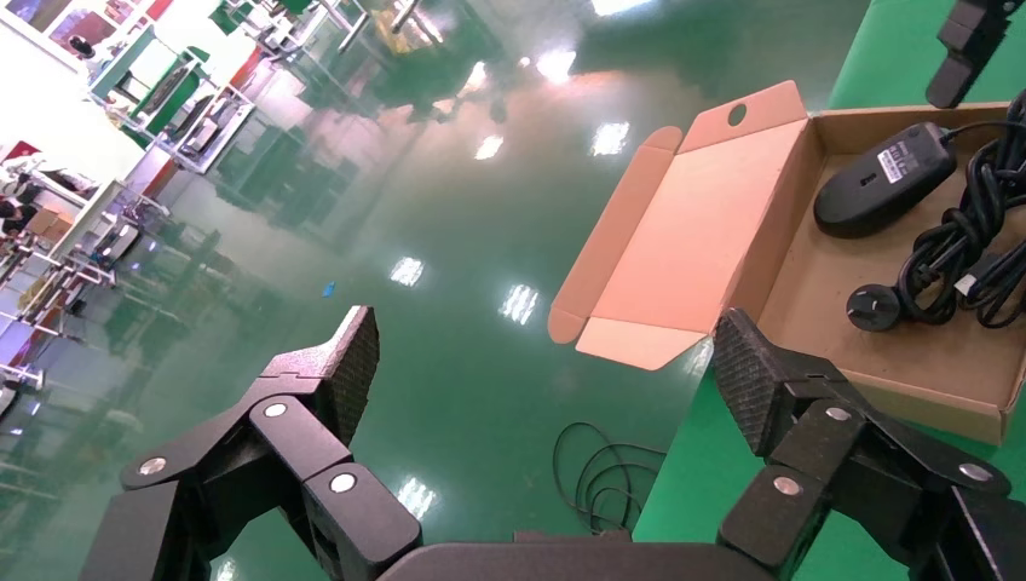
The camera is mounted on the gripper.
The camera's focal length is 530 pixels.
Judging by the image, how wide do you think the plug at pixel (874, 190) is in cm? I'd estimate 5.8 cm.
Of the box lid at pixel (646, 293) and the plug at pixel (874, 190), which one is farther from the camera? The box lid is further away.
